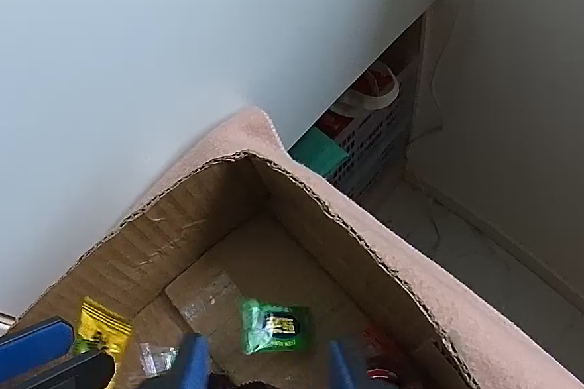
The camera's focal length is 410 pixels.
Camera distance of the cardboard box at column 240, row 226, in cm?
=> About 24.1 cm.
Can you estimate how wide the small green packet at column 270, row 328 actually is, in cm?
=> About 2.4 cm.
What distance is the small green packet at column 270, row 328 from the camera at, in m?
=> About 0.206 m.
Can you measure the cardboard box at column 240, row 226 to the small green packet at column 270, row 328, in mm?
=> About 66 mm.
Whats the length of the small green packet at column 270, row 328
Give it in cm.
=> About 3.5 cm.
